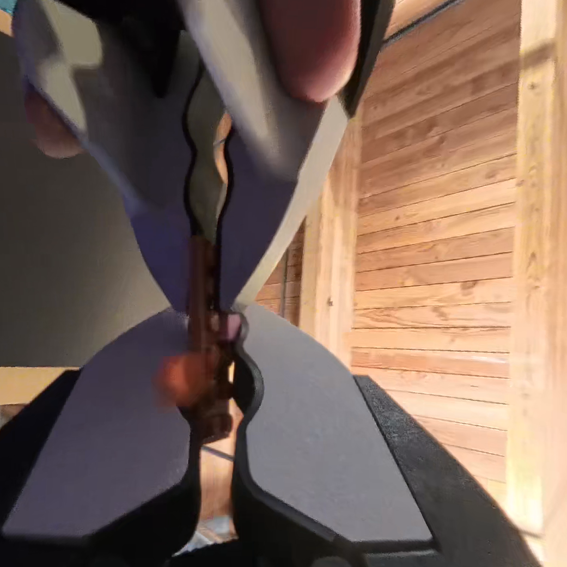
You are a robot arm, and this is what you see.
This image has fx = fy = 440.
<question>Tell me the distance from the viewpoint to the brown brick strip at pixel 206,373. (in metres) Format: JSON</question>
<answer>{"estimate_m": 0.10}</answer>
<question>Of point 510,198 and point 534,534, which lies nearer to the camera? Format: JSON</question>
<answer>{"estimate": "point 534,534"}</answer>
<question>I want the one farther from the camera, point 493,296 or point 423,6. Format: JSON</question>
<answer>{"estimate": "point 423,6"}</answer>
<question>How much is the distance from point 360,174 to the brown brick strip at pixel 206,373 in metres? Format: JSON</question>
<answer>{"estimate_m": 3.31}</answer>
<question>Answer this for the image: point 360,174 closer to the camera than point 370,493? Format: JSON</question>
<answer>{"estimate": false}</answer>
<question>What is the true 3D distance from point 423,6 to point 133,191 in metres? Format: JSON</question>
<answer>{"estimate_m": 3.60}</answer>
